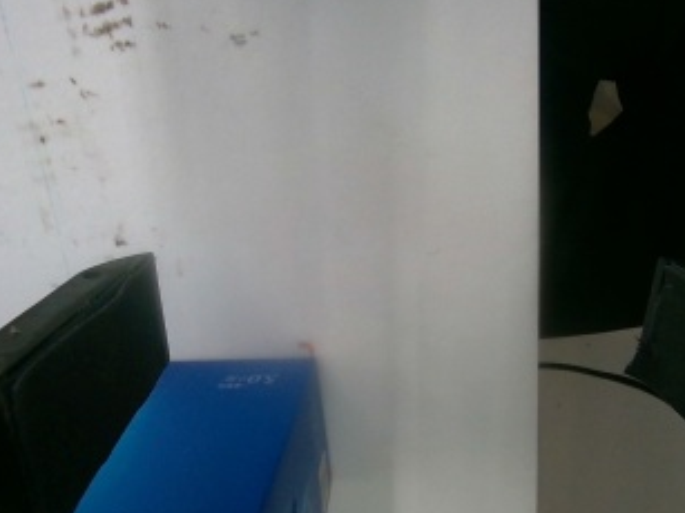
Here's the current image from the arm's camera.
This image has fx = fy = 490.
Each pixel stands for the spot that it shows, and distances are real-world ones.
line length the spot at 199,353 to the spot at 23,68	20.2cm
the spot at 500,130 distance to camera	26.9cm
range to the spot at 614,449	102.3cm
